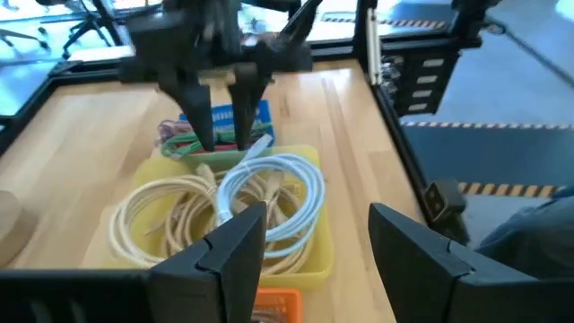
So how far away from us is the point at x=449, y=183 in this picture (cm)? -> 37.0 centimetres
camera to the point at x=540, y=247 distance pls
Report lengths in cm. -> 69.2 centimetres
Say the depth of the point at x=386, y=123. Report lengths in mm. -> 543 millimetres
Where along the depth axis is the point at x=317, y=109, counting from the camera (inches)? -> 22.7 inches
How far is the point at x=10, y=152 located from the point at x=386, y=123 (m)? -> 0.711 metres
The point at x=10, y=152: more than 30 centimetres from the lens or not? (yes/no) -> Yes
